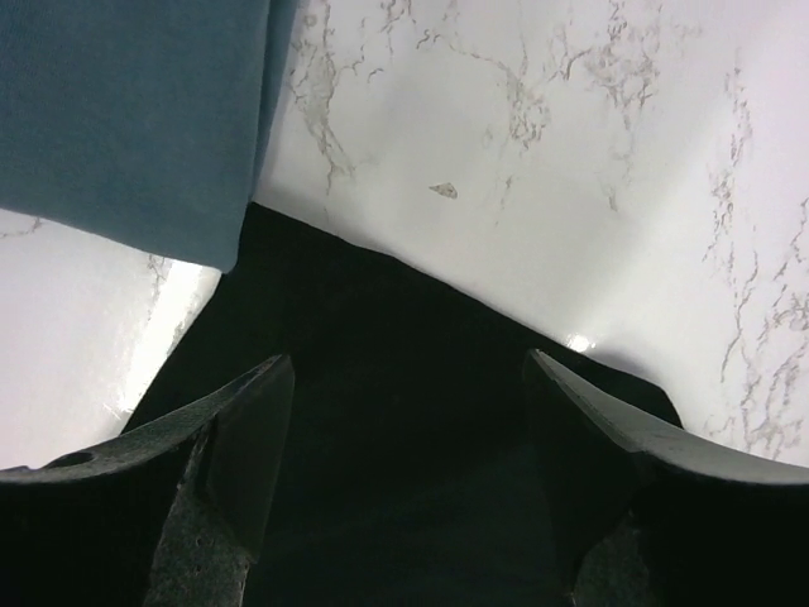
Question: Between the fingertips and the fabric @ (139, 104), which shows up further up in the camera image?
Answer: the fabric @ (139, 104)

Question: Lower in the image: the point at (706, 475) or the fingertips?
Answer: the point at (706, 475)

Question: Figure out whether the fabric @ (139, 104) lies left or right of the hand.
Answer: left

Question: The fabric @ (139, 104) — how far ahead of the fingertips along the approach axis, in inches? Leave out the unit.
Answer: 2.4

